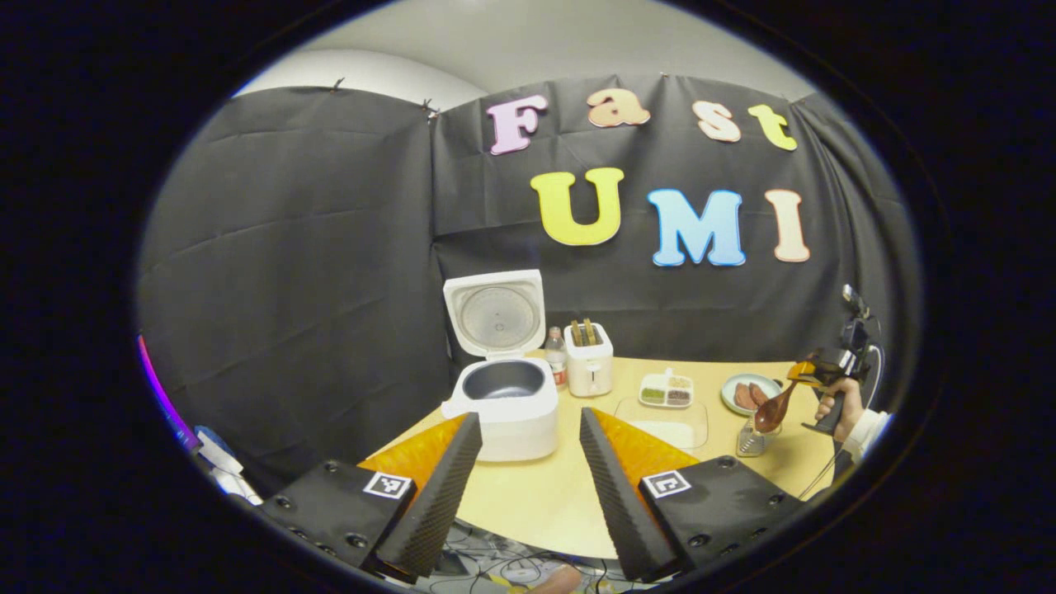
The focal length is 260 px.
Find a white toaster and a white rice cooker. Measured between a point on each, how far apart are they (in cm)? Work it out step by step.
White toaster: at (586, 370), depth ~ 72.7 cm
White rice cooker: at (505, 404), depth ~ 49.0 cm
Gap across the image ~ 21.5 cm
Depth gap = 72.7 - 49.0 = 23.7 cm
Total distance = sqrt(gap across the image**2 + depth gap**2) = sqrt(21.5**2 + 23.7**2) = 32.0 cm
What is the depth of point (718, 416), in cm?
49.4
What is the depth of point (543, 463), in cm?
48.8
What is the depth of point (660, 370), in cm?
83.0
